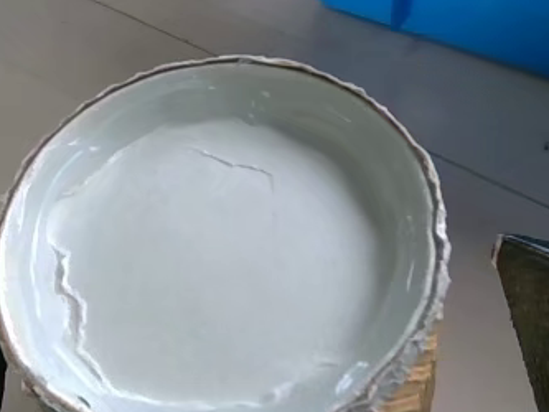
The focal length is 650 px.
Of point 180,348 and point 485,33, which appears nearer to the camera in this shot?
point 180,348

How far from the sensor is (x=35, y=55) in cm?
21.7

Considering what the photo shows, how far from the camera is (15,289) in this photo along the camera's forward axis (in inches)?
2.83

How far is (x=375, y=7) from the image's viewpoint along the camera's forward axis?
20.6cm

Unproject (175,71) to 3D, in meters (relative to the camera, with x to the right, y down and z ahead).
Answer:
(-0.013, -0.017, 0.083)

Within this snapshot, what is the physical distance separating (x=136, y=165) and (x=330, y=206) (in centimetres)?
2.4

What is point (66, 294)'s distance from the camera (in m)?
0.076

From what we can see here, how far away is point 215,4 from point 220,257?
166mm

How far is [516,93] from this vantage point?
198 millimetres

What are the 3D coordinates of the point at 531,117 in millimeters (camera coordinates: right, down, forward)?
(73, -25, 193)

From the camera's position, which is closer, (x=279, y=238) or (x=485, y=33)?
(x=279, y=238)

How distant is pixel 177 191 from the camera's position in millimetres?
79

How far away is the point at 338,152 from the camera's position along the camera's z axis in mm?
81

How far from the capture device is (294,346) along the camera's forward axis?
0.069 metres

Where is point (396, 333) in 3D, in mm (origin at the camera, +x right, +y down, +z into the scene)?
(12, 13, 68)

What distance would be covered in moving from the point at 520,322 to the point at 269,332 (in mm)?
45

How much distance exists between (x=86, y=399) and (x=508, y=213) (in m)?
0.137

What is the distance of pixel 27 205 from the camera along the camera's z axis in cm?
7.3

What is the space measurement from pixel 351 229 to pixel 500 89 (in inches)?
5.55

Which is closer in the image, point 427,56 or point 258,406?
point 258,406

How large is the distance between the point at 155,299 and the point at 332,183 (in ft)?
0.083
